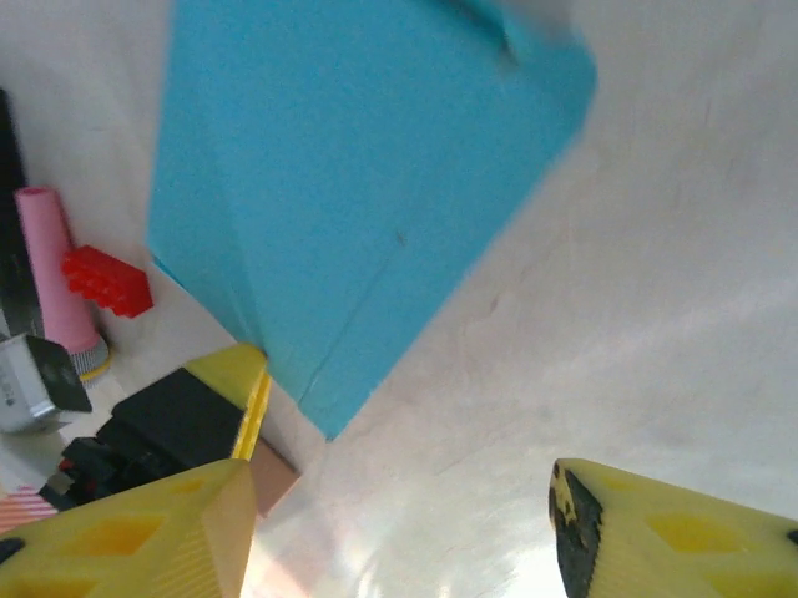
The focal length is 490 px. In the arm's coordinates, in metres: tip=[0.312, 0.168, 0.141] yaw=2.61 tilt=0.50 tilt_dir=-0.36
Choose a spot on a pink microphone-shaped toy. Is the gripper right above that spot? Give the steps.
Pink microphone-shaped toy: pixel (65, 310)
Spot straight below the gripper: (557, 236)
Offset right in the image ≈ -0.352 m
Offset up in the image ≈ -0.118 m
Image right, in the arm's axes = (cos(yaw), sin(yaw)) = (cos(2.61), sin(2.61)) = (-0.862, 0.507)
Image up, in the arm's axes = (-sin(yaw), cos(yaw)) = (-0.507, -0.862)
Move = offset right · image right + offset up · image up = -0.352 · (-0.862, 0.507) + (-0.118) · (-0.507, -0.862) = (0.363, -0.077) m
New position = tip + move = (0.312, 0.168) + (0.363, -0.077) = (0.675, 0.091) m
Length of the move = √(0.363² + (-0.077)²) = 0.371 m
Lined up (within 0.02 m)? 0.371 ≥ 0.02, so no
